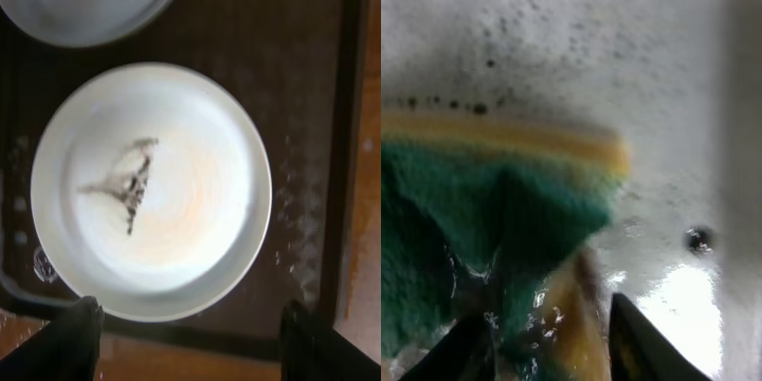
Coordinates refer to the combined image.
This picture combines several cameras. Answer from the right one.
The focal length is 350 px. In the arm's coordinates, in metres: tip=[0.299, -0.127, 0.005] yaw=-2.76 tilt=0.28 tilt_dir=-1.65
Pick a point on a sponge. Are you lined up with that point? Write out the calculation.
Sponge: at (426, 233)
Where the gripper would land: (552, 313)
Gap right in the picture ≈ -0.029 m
Gap up in the picture ≈ 0.026 m
Picture right, in the arm's axes = (cos(yaw), sin(yaw)) = (cos(-2.76), sin(-2.76)) = (-0.928, -0.372)
Picture up, in the arm's axes = (-sin(yaw), cos(yaw)) = (0.372, -0.928)
Move = gap right · picture right + gap up · picture up = -0.029 · (-0.928, -0.372) + 0.026 · (0.372, -0.928) = (0.037, -0.013) m
Goal = tip + move = (0.299, -0.127) + (0.037, -0.013) = (0.336, -0.140) m
Distance to move = √(0.037² + (-0.013)²) = 0.039 m
Lined up (within 0.02 m)? 0.039 ≥ 0.02, so no
